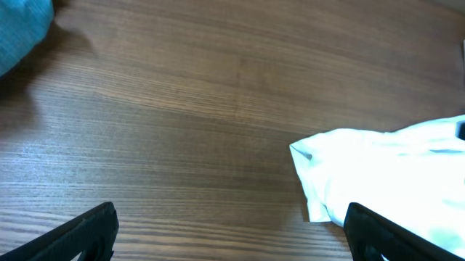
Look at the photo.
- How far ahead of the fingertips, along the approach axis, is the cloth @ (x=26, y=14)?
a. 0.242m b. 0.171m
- b
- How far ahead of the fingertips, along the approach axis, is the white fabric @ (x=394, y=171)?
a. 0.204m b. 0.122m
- a
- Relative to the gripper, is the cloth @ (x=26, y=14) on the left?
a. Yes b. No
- a
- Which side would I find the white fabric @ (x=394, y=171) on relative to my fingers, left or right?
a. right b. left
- a
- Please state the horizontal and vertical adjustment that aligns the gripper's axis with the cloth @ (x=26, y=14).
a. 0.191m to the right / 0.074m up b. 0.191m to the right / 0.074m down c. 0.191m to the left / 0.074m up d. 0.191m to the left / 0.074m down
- c
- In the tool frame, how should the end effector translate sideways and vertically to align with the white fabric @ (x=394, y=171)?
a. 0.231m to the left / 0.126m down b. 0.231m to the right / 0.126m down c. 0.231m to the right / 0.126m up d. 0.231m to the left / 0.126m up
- b
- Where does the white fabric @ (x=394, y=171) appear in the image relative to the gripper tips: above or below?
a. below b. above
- b
